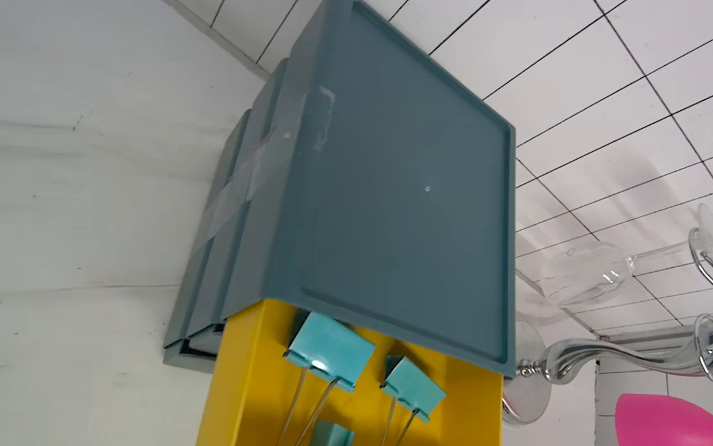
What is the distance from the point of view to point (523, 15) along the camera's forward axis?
412 mm

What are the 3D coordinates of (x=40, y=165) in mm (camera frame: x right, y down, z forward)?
(-249, -41, 361)

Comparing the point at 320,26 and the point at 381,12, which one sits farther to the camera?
the point at 381,12

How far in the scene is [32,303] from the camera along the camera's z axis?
1.079 feet

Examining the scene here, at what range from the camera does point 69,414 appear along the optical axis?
319 mm

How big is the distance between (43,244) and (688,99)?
588 millimetres

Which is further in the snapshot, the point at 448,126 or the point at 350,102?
the point at 448,126

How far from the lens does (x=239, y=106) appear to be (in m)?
0.486

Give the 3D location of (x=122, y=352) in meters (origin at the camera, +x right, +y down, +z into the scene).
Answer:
(-0.188, 0.099, 0.351)

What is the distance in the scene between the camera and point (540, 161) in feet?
1.758

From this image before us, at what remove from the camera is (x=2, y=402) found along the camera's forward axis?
302 mm

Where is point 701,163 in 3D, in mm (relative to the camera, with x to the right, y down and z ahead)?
(388, -61, 472)

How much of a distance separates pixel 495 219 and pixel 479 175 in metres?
0.033

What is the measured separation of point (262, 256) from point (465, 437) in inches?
7.69

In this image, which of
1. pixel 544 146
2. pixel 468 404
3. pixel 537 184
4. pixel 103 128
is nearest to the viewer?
pixel 468 404

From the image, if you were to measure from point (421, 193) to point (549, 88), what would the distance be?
0.879 feet

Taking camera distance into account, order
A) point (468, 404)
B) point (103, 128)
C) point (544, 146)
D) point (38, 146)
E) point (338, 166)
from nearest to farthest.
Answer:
point (338, 166) < point (468, 404) < point (38, 146) < point (103, 128) < point (544, 146)

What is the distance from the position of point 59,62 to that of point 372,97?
0.960ft

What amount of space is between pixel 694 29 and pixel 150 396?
54.5 cm

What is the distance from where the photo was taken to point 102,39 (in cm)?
42.2

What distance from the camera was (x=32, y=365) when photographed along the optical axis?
317 mm

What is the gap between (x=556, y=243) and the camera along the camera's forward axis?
646 mm
